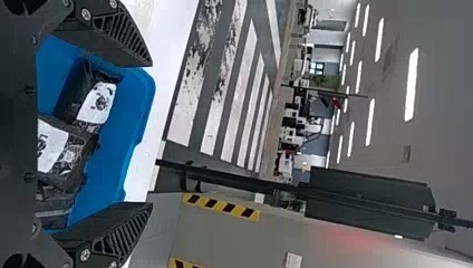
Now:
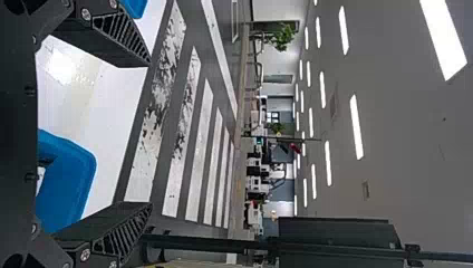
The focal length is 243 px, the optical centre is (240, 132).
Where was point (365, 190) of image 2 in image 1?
[406, 154]
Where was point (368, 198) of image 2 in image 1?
[408, 162]
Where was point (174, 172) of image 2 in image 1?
[213, 114]
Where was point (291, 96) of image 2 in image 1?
[341, 46]
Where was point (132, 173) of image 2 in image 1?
[175, 110]
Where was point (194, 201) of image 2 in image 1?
[230, 144]
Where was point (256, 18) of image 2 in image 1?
out of view
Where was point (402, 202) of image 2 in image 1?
[446, 170]
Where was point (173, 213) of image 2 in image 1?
[210, 152]
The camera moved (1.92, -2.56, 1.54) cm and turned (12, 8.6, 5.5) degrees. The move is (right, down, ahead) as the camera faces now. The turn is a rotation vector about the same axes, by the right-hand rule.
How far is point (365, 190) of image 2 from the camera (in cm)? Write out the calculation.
In image 1: (406, 154)
Lens distortion: small
Without the rotation = (406, 154) rotated by (-12, -8.6, -5.5) degrees = (365, 189)
Shift in y = 189 − 190 = -1 px, too small to triangulate
Depth by eye ≈ 414.4 cm
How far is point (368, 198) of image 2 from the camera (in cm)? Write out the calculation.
In image 1: (408, 162)
Lens distortion: small
Without the rotation = (408, 162) rotated by (-12, -8.6, -5.5) degrees = (368, 197)
Shift in y = 197 − 198 = -1 px, too small to triangulate
Depth by eye ≈ 398.9 cm
